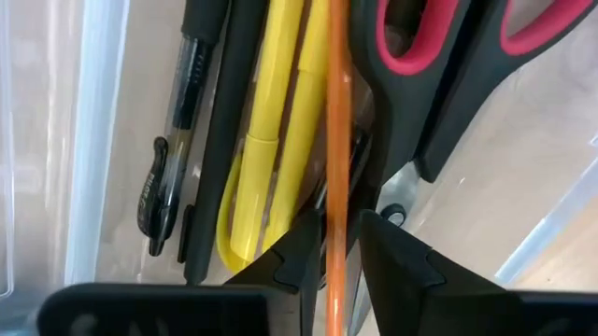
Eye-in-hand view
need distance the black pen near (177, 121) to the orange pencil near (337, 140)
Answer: about 53mm
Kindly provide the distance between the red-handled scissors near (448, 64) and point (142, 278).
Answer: about 151mm
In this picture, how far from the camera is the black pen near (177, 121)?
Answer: about 100mm
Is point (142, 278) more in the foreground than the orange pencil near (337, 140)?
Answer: no
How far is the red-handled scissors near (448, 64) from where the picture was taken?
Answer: about 86mm
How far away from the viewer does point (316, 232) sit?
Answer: about 85mm
